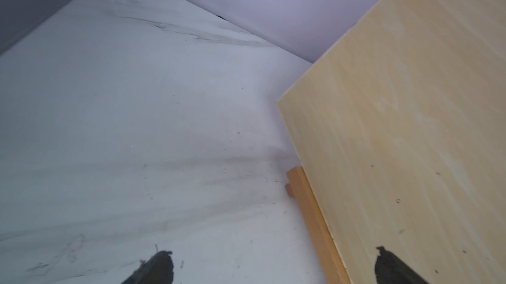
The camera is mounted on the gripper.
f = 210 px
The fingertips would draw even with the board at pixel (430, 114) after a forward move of 4.5 inches.
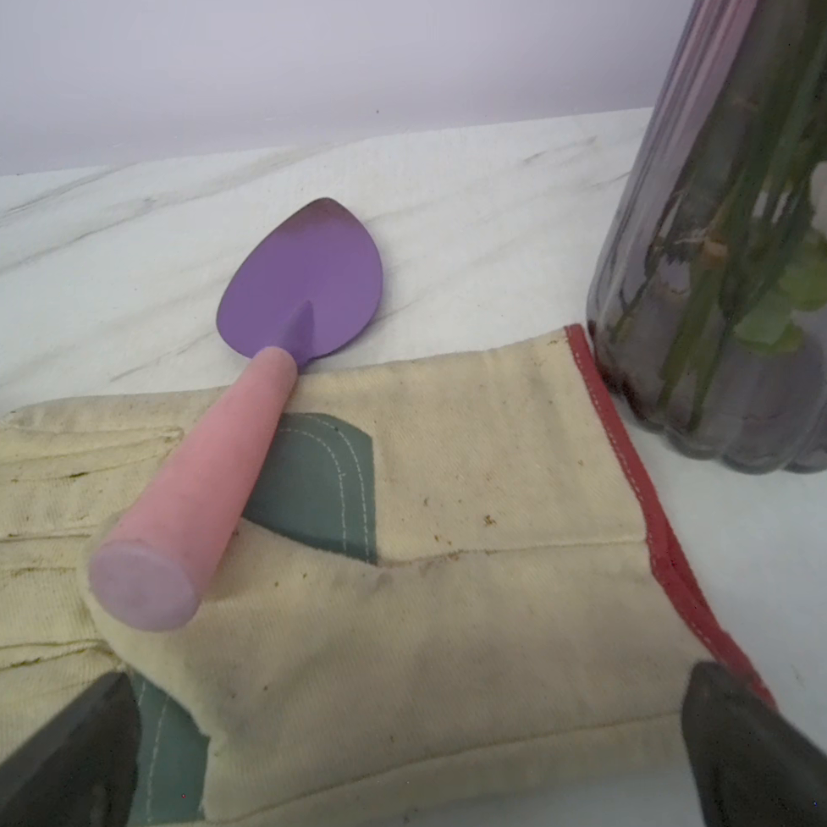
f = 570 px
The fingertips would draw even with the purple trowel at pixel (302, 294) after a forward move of 7.2 inches.
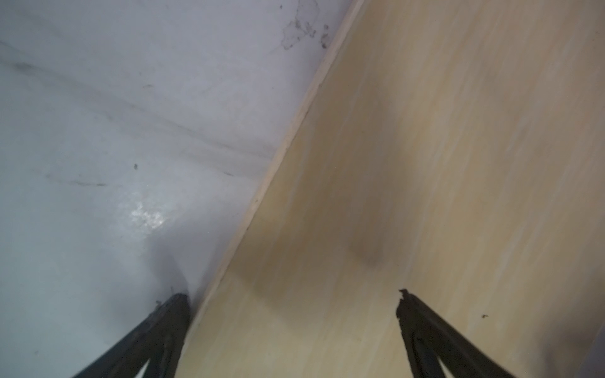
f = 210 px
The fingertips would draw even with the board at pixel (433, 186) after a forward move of 1.5 inches.
